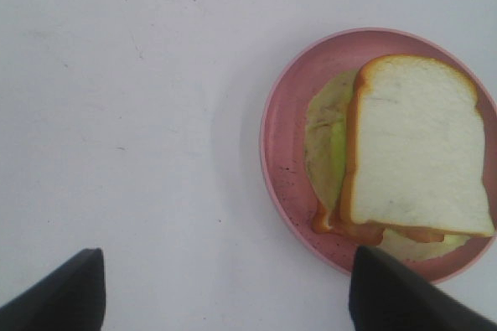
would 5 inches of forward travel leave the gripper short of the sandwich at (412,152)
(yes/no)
yes

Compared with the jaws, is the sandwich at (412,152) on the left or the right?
right

